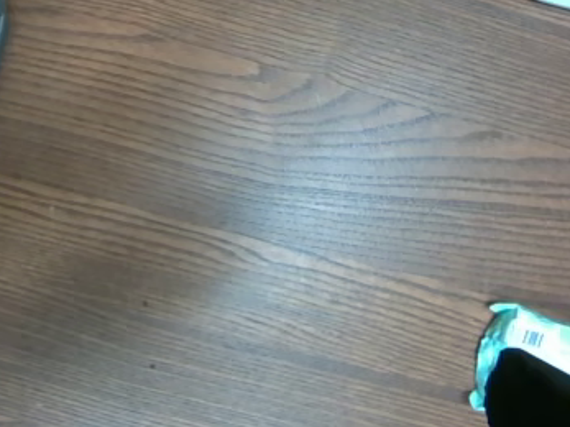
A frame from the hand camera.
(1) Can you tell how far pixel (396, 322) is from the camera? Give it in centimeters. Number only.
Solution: 40.3
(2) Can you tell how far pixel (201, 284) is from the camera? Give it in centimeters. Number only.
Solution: 37.9
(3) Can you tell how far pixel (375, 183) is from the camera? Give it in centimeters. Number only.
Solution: 39.8
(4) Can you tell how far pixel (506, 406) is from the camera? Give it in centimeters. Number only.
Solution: 9.6
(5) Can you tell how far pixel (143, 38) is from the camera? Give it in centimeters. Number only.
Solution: 36.8
